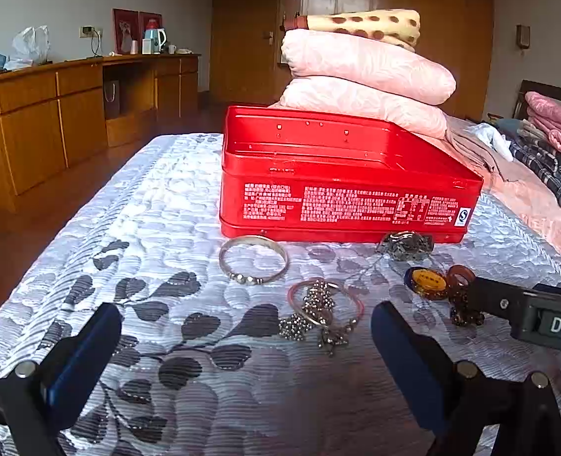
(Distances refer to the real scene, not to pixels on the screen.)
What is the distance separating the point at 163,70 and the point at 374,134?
229.6 centimetres

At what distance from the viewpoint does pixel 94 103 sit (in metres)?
1.459

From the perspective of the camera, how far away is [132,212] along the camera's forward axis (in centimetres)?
25.6

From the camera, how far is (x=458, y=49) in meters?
2.671

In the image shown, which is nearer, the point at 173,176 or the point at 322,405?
the point at 322,405

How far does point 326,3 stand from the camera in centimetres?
273.8

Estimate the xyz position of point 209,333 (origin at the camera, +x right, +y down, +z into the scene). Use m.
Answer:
(-0.038, 0.057, 0.155)

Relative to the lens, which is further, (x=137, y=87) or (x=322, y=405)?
(x=137, y=87)

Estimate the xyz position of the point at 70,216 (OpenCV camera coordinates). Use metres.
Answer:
(-0.935, -0.050, 1.129)

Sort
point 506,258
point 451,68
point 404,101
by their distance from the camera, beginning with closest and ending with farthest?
point 506,258 < point 404,101 < point 451,68

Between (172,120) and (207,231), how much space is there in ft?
8.396

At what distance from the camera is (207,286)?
0.623ft

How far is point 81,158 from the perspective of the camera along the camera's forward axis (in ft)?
4.828

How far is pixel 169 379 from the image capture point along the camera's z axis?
4.99 inches

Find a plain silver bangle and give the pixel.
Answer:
(253, 261)

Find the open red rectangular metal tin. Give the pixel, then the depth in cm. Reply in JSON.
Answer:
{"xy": [344, 189], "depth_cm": 22.6}

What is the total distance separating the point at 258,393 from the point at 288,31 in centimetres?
117.7

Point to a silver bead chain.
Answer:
(322, 305)

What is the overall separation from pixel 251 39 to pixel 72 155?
305.7 cm

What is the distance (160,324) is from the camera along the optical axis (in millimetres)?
155
